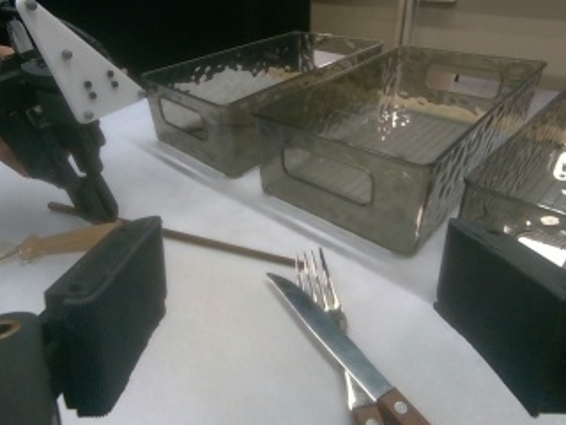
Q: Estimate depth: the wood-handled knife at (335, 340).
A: 0.218 meters.
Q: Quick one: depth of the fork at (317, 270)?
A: The fork at (317, 270) sits about 0.275 meters away.
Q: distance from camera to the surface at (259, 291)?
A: It's about 0.262 meters away.
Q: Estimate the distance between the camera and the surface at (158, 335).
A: Somewhere near 0.235 meters.
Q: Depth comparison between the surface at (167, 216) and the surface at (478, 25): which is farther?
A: I think the surface at (478, 25).
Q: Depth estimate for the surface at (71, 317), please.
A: Maybe 0.061 meters.
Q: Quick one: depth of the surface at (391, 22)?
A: The camera is 1.547 meters from the surface at (391, 22).
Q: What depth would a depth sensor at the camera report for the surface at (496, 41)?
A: 1.370 meters, roughly.
